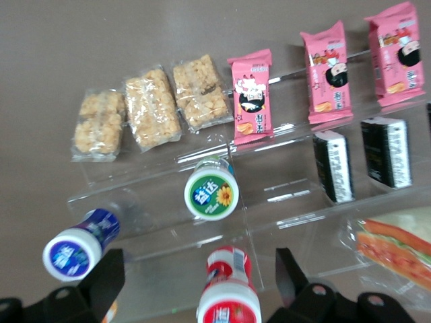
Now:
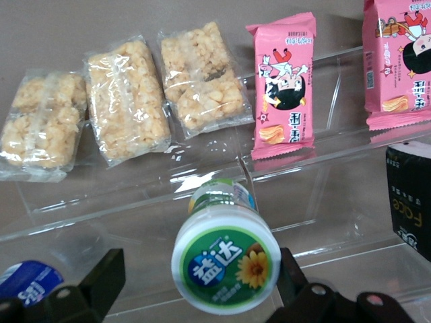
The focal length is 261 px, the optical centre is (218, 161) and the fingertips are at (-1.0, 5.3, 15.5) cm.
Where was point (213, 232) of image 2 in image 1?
[204, 177]
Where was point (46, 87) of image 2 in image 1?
[100, 101]
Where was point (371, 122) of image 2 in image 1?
[311, 118]
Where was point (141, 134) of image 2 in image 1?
[162, 130]
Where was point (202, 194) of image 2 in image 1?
[201, 163]
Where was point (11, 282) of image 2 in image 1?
[92, 218]
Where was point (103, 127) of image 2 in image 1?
[137, 126]
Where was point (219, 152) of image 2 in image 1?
[213, 141]
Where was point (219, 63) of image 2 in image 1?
[211, 82]
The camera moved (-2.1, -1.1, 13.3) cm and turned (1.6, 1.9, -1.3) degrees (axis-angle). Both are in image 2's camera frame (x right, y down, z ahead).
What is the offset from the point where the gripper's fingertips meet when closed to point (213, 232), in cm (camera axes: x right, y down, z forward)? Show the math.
Match in image 1: (204, 177)
Lens distortion: small
Without the rotation = (204, 177) rotated by (-1.6, -1.9, 1.3) degrees = (195, 184)
Parallax in y = 184 - 232 = -48 px
Pixels from centre = 184 - 161 = 23 px
Depth = (focal length × move down - pixels from centre × move ahead) / parallax = (261 × (-1.1) - 23 × 13.3) / (-48) = (-287.1 - 305.9) / (-48) = -593 / (-48) = 12.4 cm
Right of the camera = (x - centre x) × depth / focal length = (213 - 218) × 12.4 / 261 = -0.2 cm
Down from the camera = (y - centre y) × depth / focal length = (232 - 161) × 12.4 / 261 = 3.4 cm
Offset = (right, down, depth) - fingertips = (-0.2, 3.4, 12.4) - (-1.0, 5.3, 15.5) = (0.8, -1.9, -3.1) cm
Would the fingertips close on that exact spot? no
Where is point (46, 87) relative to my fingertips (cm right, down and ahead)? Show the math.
Match in image 1: (100, 101)
Lens distortion: small
Without the rotation = (100, 101) rotated by (-1.6, -1.9, 1.3) degrees = (92, 105)
Parallax in x = 92 - 46 = 46 px
Pixels from centre = 92 - 218 = -126 px
Depth = (focal length × move right - pixels from centre × move ahead) / parallax = (261 × (-2.1) - (-126) × 13.3) / 46 = (-548.1 - (-1675.8)) / 46 = 1127.7 / 46 = 24.5 cm
Right of the camera ≈ -16.3 cm
Down from the camera ≈ -7.1 cm
Offset = (right, down, depth) - fingertips = (-16.3, -7.1, 24.5) - (-1.0, 5.3, 15.5) = (-15.3, -12.4, 9.0) cm
Would the fingertips close on that exact spot? no
